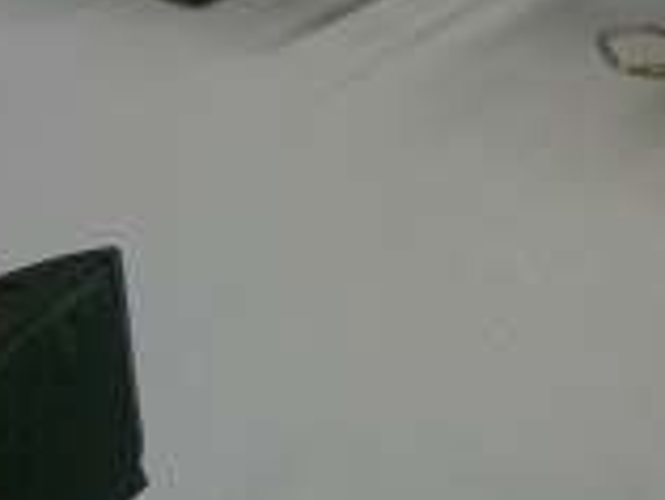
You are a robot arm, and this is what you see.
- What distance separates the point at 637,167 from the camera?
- ~11.1 inches
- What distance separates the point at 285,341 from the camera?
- ~9.0 inches
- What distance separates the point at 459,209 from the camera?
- ~10.5 inches
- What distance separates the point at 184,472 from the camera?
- ~7.8 inches
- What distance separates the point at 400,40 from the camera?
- ~14.3 inches
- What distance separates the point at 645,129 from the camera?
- ~11.8 inches
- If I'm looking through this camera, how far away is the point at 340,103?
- ~12.7 inches
